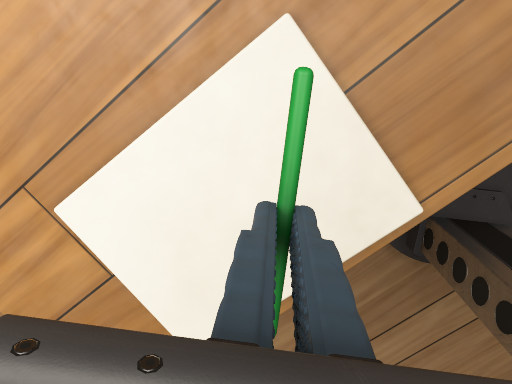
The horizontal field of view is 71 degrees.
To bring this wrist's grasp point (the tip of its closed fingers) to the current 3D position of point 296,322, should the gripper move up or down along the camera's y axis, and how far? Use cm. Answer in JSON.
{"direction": "down", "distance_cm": 2.8}

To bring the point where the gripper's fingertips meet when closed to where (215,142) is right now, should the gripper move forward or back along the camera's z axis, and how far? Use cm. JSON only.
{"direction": "forward", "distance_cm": 15.5}

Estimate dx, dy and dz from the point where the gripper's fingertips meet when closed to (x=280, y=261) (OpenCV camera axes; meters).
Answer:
(-0.002, 0.022, -0.003)

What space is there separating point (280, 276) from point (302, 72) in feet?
0.37

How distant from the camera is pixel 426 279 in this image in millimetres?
1213

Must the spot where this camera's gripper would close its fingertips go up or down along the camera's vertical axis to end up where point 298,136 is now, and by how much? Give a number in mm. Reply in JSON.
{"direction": "up", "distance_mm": 46}

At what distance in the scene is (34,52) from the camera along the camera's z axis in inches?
13.93

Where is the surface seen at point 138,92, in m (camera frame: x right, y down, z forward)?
(-0.117, -0.099, 0.360)

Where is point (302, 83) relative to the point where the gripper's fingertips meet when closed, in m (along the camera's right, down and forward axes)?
(0.007, -0.071, -0.031)

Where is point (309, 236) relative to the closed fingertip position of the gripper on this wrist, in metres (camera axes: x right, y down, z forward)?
(0.008, 0.002, -0.047)

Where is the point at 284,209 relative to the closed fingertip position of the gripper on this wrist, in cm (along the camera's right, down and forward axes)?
(0.0, -0.8, -1.2)

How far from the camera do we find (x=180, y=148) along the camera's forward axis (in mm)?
366

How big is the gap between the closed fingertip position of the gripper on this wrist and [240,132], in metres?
0.17

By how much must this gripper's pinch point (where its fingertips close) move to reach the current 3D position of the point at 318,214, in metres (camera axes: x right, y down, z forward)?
(0.050, 0.006, 0.171)

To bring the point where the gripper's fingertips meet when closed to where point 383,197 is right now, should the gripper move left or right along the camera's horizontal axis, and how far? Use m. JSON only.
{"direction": "right", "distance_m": 0.115}

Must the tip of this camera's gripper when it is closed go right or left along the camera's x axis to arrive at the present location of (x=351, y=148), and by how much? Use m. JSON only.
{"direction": "right", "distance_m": 0.079}

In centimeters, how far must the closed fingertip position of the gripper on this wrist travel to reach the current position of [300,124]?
5.8

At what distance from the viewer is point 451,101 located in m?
0.35
